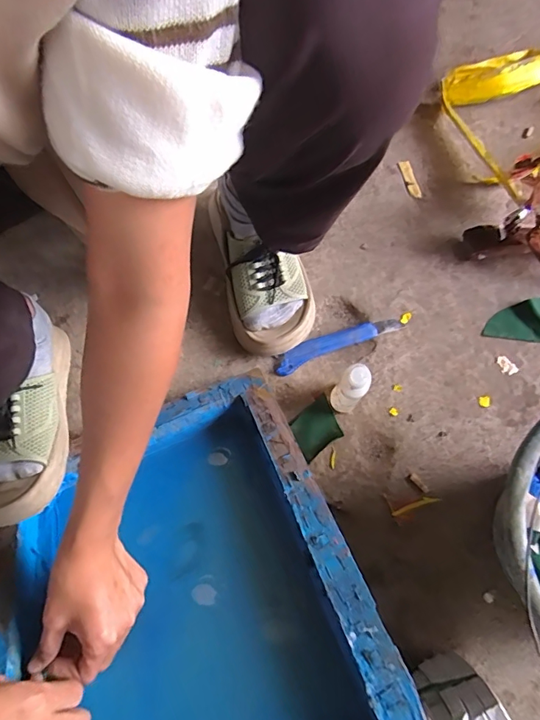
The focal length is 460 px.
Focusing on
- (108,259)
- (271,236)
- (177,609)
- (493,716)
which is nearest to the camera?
(108,259)

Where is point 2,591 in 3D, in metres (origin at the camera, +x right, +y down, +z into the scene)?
(-0.231, 0.201, 0.396)

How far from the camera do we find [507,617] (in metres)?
0.463

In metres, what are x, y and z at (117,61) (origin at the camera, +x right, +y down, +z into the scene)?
(-0.055, -0.109, 0.167)

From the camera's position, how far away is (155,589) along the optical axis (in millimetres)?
412

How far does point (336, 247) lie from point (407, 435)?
0.265 metres

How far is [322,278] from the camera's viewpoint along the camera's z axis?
609 mm

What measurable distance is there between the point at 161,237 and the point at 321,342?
35.0 centimetres

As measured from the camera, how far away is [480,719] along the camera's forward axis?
328mm

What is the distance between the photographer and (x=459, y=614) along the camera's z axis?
0.467m

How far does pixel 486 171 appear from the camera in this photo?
64.4cm

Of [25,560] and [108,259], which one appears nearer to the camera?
[108,259]

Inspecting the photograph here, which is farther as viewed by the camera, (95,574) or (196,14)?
(95,574)

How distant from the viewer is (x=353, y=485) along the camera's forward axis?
0.516m

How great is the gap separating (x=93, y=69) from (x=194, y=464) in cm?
39.6

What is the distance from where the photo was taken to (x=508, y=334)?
0.570 m

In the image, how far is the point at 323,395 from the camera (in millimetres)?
549

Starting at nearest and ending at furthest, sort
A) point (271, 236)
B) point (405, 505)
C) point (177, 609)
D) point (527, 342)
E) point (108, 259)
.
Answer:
1. point (108, 259)
2. point (177, 609)
3. point (271, 236)
4. point (405, 505)
5. point (527, 342)

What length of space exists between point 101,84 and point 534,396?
1.833 ft

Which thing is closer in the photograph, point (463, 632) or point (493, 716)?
point (493, 716)

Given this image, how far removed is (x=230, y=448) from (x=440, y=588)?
262 mm

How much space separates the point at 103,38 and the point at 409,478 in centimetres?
48.3

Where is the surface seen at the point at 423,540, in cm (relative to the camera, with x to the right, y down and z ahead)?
(16.5, 19.4, 49.3)
